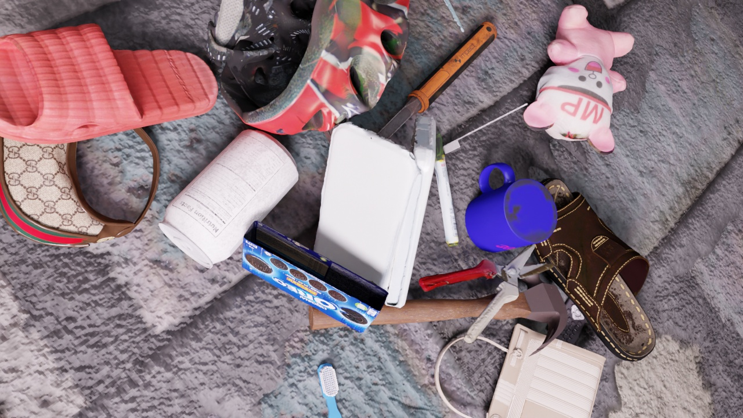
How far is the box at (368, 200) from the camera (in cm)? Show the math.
Edges: (420, 116), (388, 306)
Real size across the view ≈ 19.8 cm
Apparent size = sqrt((420 - 388)^2 + (306 - 116)^2) = 193 px
Focal length ≈ 530 px
Distance from the camera = focal length * real size / apparent size = 530 * 19.8 / 193 = 54.4 cm
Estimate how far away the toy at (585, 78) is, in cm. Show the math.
Edges: (579, 4), (533, 128)
Real size across the view ≈ 19.1 cm
Apparent size = sqrt((579 - 533)^2 + (128 - 4)^2) = 132 px
Distance from the camera = focal length * real size / apparent size = 530 * 19.1 / 132 = 76.7 cm
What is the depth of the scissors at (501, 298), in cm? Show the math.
Edges: (465, 342), (553, 265)
Real size across the view ≈ 14.1 cm
Apparent size = sqrt((553 - 465)^2 + (342 - 265)^2) = 117 px
Distance from the camera = focal length * real size / apparent size = 530 * 14.1 / 117 = 63.9 cm
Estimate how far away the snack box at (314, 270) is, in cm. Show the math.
Edges: (243, 240), (378, 313)
Real size across the view ≈ 15.7 cm
Apparent size = sqrt((378 - 243)^2 + (313 - 240)^2) = 153 px
Distance from the camera = focal length * real size / apparent size = 530 * 15.7 / 153 = 54.4 cm
